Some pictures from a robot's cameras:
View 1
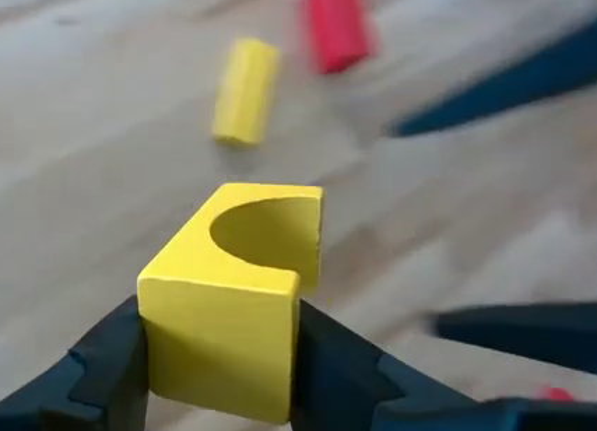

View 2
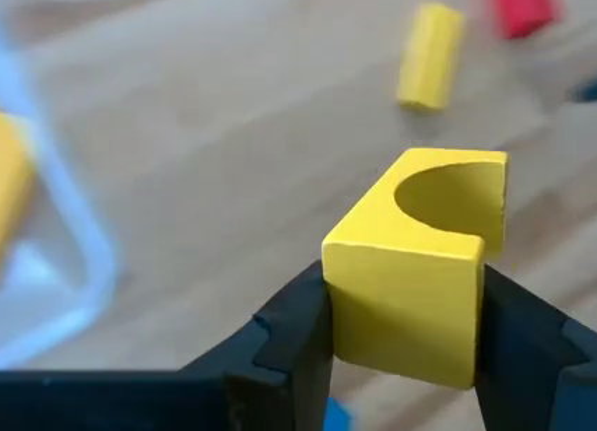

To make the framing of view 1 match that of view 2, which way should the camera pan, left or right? left
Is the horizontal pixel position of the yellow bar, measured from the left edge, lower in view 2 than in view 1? no
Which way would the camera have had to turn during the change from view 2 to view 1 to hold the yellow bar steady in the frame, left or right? left
